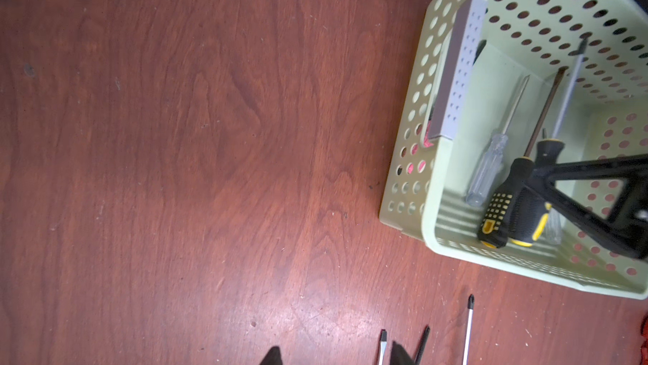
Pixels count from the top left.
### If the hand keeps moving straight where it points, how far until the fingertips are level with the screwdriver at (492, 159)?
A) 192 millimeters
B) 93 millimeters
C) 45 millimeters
A

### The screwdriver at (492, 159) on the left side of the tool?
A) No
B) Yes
A

